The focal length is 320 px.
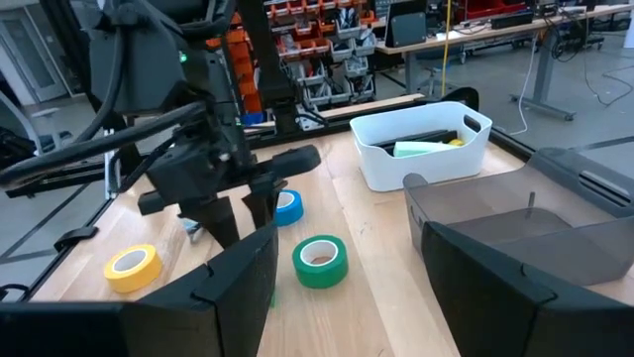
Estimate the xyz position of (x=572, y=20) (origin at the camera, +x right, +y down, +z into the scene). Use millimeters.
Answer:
(1839, -1160, 2297)

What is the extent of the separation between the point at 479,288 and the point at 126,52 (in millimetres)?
247

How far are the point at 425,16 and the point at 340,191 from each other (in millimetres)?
2053

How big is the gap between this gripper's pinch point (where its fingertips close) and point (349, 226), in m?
0.327

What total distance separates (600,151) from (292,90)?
2365 millimetres

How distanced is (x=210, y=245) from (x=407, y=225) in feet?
0.885

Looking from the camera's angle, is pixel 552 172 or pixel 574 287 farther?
pixel 552 172

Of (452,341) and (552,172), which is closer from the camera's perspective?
(452,341)

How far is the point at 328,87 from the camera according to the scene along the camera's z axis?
7.545 ft

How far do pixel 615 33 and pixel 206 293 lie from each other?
19.718ft

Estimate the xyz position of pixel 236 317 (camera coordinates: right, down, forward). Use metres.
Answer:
(-0.017, 0.029, 0.068)

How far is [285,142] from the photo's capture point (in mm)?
733

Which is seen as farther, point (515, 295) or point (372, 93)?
point (372, 93)

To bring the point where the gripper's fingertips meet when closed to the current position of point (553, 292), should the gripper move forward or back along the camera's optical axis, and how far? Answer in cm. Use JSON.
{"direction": "back", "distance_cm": 4.9}

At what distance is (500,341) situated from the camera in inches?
2.64

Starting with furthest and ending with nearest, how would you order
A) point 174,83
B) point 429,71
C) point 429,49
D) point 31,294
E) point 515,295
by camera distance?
point 429,71 > point 429,49 > point 31,294 > point 174,83 > point 515,295

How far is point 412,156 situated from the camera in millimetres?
459

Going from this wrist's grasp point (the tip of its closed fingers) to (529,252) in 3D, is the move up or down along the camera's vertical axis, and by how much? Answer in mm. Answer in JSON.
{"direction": "down", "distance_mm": 40}

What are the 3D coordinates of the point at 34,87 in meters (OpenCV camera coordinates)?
(-3.759, -1.232, 4.205)

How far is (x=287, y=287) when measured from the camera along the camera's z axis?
0.355 meters

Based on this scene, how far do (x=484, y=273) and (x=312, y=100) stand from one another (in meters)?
2.335

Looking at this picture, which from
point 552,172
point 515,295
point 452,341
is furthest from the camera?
point 552,172

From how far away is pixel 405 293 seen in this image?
12.71 inches

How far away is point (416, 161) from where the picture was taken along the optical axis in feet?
1.523

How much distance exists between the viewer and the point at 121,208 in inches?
23.01

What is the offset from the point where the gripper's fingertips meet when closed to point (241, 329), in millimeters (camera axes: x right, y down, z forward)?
(-28, 15, -38)

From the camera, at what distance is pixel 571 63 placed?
377.9cm
